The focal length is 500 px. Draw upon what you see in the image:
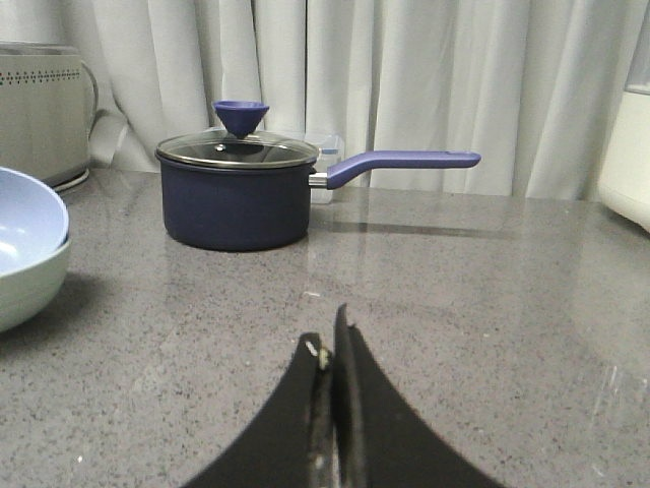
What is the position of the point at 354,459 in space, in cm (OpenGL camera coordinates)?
(0.5, -3.1, -6.9)

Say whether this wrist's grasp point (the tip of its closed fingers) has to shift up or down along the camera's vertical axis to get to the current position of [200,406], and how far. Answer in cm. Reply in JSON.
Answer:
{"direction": "down", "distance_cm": 6.4}

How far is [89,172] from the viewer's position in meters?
0.765

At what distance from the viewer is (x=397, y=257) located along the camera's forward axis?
50.4cm

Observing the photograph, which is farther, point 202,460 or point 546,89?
point 546,89

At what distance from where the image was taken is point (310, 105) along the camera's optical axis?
28.98 inches

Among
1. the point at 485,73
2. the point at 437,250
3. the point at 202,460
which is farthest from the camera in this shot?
the point at 485,73

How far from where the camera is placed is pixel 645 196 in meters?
0.574

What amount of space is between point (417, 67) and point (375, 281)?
385mm

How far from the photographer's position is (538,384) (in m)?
0.313

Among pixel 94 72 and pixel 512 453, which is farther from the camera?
pixel 94 72

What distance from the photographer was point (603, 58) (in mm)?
685

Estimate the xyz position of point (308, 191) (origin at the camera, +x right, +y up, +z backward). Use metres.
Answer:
(-0.014, 0.043, -0.529)

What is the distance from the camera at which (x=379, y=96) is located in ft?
2.383

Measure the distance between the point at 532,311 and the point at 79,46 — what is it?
2.427ft

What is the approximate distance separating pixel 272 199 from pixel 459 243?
217 mm

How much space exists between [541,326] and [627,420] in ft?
0.342

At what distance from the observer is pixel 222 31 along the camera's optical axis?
70.0 cm

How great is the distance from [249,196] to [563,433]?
0.314 meters

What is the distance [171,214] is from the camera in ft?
1.653

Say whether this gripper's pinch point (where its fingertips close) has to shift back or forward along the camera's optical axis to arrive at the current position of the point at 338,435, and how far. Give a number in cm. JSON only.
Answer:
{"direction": "back", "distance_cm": 1.9}

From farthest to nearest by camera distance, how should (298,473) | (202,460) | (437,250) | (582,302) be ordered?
(437,250) > (582,302) > (202,460) > (298,473)

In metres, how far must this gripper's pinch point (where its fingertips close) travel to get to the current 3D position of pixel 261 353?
0.222

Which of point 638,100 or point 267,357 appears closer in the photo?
point 267,357

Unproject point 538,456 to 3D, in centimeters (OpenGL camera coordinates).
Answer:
(11.0, -11.4, -25.6)

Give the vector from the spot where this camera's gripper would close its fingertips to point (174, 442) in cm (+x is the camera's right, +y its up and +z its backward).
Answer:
(-7.7, -7.3, -13.6)

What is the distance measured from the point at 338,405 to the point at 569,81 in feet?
2.363
